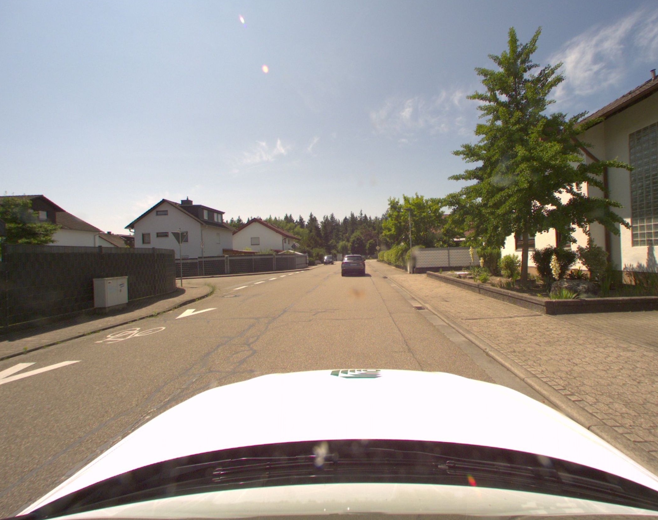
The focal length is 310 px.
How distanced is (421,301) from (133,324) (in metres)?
7.94

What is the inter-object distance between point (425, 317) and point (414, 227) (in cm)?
1855

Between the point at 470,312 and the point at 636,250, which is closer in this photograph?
the point at 470,312

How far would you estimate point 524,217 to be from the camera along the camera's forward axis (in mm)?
9223

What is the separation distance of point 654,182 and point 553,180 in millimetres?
3224

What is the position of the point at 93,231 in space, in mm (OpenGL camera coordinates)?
(-33076, 4047, -45865)

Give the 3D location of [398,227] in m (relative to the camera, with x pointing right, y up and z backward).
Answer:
(5.97, 2.76, -25.66)

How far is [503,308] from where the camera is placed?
746 centimetres

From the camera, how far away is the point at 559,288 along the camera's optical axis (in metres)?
6.86

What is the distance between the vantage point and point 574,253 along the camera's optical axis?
32.8 ft

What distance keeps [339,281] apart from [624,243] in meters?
12.8

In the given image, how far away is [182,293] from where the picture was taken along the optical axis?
13.7 m

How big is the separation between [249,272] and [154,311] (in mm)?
23171

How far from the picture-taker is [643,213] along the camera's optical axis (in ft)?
32.4

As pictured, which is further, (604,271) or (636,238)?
(636,238)

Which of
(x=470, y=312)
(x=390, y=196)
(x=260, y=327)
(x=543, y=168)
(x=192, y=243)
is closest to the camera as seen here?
(x=260, y=327)

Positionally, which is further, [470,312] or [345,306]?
[345,306]

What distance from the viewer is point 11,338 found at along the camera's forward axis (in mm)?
6884

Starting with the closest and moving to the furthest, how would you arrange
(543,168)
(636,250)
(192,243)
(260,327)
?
(260,327)
(543,168)
(636,250)
(192,243)

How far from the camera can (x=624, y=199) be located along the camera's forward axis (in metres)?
10.5

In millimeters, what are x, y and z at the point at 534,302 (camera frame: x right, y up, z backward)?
(4929, -1011, -7009)

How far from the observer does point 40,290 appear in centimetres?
826

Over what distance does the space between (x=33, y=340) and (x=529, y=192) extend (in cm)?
1263
